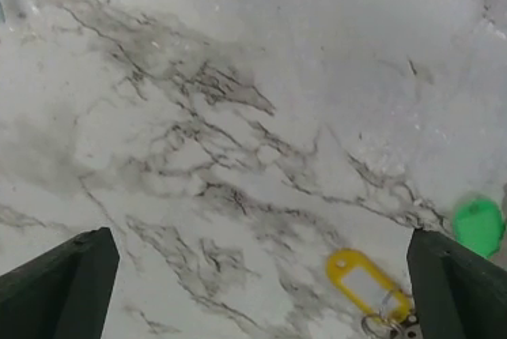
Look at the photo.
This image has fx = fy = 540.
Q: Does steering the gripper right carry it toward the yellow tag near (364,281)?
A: Yes.
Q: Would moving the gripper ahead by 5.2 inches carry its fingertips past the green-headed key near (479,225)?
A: Yes.
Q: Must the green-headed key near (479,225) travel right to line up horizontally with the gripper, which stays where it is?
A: No.
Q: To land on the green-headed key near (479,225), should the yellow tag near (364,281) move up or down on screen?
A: Up.
